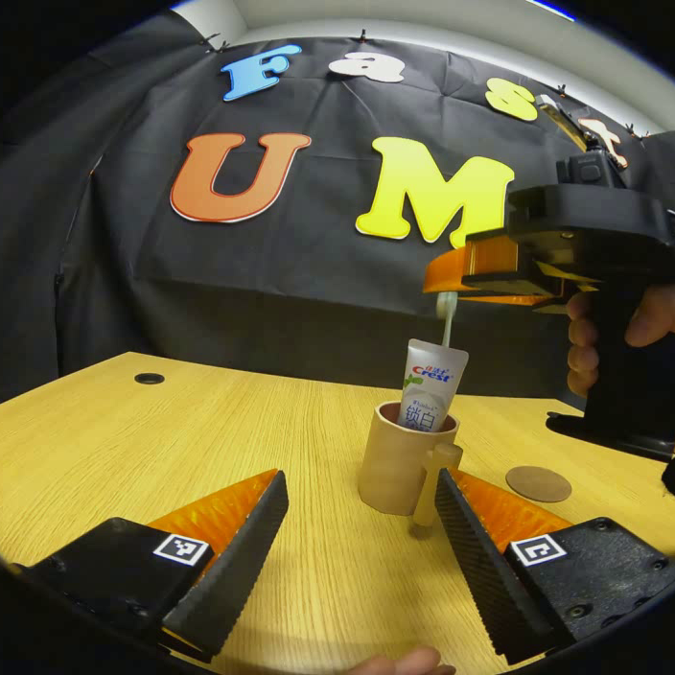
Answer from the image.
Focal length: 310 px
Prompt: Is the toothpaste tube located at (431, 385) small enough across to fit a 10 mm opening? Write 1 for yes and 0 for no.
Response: 0

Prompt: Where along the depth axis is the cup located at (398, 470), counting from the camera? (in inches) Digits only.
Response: 8.7

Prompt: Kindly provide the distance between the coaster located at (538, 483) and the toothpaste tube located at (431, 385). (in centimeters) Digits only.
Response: 23.3

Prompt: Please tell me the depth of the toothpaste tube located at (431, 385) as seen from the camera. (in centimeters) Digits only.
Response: 20.7

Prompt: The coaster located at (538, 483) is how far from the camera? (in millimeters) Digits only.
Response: 290

